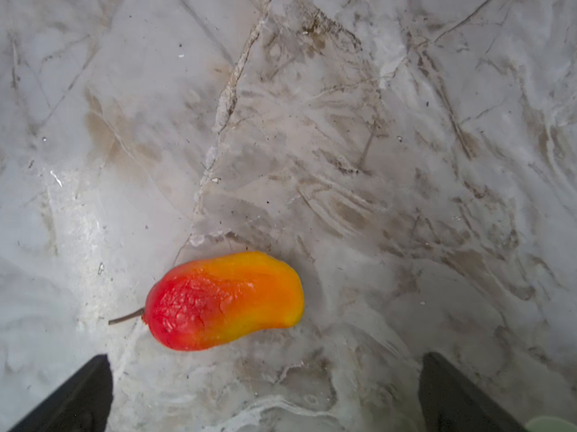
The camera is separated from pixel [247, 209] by 0.195 metres.
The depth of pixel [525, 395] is 0.234 metres.
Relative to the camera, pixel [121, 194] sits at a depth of 0.179 metres.
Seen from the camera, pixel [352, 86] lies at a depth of 0.209 metres.
